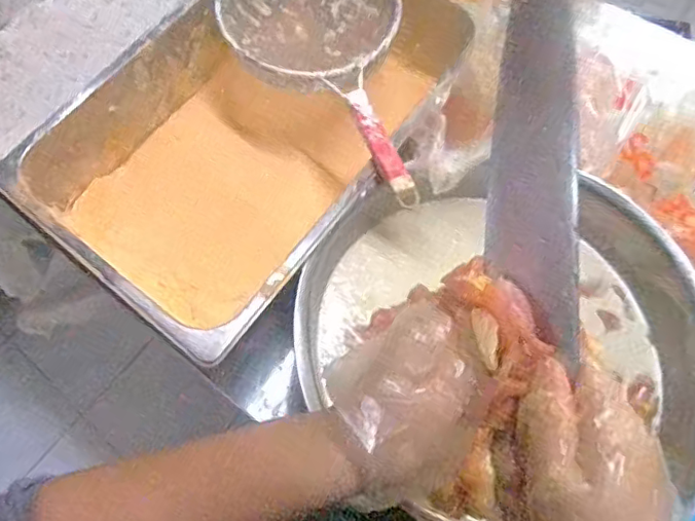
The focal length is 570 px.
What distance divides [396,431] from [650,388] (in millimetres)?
413

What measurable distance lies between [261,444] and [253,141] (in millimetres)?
478

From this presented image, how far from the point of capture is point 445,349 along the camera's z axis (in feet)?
1.049

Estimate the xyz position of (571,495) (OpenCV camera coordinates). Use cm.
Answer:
(9.6, 10.2, 28.3)

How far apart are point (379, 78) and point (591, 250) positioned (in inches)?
13.91

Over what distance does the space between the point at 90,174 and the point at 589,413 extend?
589mm

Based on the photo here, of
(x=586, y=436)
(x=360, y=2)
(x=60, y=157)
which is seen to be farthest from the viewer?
(x=360, y=2)

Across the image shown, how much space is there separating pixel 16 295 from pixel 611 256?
40.88 inches

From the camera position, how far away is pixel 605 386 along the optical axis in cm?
30.1

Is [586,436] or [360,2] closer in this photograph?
[586,436]

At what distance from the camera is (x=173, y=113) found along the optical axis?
733 mm

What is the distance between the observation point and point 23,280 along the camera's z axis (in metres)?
1.093

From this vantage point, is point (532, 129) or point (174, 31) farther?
point (174, 31)

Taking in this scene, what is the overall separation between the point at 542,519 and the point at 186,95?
0.639 meters

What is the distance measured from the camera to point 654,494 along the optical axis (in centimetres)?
28.6

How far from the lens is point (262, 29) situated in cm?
72.4

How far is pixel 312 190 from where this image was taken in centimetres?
71.8

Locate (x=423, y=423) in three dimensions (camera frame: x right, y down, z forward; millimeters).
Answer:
(36, 80, 305)

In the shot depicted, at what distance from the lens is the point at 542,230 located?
0.313 metres

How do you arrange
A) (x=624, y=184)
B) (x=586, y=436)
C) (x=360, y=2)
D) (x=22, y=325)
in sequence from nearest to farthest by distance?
(x=586, y=436), (x=624, y=184), (x=360, y=2), (x=22, y=325)

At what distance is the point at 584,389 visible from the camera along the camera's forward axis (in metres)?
0.304

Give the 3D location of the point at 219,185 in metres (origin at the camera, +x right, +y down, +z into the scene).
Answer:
(-0.167, -0.098, 0.721)

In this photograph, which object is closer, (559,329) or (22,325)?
(559,329)
